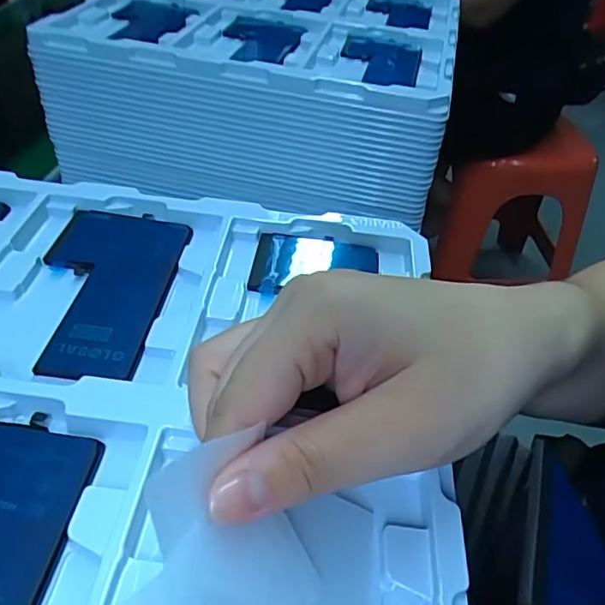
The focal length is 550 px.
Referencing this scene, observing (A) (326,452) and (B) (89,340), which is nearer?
(A) (326,452)

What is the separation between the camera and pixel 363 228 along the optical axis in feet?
1.001

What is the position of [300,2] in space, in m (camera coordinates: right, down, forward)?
(-0.002, -0.328, 0.591)

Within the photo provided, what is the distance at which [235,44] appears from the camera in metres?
0.464

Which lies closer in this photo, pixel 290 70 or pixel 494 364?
pixel 494 364

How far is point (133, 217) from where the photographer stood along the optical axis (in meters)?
0.309

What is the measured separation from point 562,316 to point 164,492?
0.468 ft

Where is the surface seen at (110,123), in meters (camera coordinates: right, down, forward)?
(-0.160, -0.149, 0.456)

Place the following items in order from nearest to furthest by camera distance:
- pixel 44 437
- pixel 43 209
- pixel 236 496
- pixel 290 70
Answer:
pixel 236 496, pixel 44 437, pixel 43 209, pixel 290 70

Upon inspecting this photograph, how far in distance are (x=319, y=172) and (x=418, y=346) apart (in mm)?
306

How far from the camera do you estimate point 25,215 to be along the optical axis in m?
0.299

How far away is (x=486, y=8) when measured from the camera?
0.997 metres

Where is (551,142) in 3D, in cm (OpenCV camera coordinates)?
(53.0, -34.0, 116.0)

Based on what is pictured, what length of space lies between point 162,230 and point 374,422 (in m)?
0.189

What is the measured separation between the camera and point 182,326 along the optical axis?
0.250 meters

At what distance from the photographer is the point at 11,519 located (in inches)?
7.22

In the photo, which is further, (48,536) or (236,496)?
(48,536)

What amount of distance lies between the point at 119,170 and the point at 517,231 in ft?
4.349

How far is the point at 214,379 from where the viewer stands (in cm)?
19.4

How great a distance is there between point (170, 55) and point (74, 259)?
0.668 feet

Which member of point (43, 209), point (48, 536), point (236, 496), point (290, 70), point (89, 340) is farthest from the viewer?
point (290, 70)

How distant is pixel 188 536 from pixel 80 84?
0.402m

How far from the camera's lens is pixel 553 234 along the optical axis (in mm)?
1474
